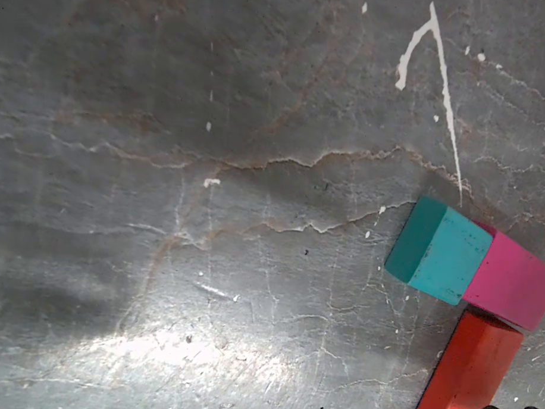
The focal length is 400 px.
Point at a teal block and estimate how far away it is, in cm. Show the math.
Location: (439, 249)
Edges: (402, 231), (476, 271)
Apparent span = sqrt((476 - 402)**2 + (271 - 231)**2) = 84 px
True span ~ 3.2 cm
Depth = focal length * true span / apparent span = 400 * 3.2 / 84 = 15.2 cm
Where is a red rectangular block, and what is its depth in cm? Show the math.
Location: (484, 345)
Edges: (435, 369), (492, 398)
Apparent span = sqrt((492 - 435)**2 + (398 - 369)**2) = 64 px
True span ~ 3.0 cm
Depth = focal length * true span / apparent span = 400 * 3.0 / 64 = 18.8 cm
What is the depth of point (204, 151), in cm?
10.9
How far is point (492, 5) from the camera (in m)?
0.13
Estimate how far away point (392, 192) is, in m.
0.14
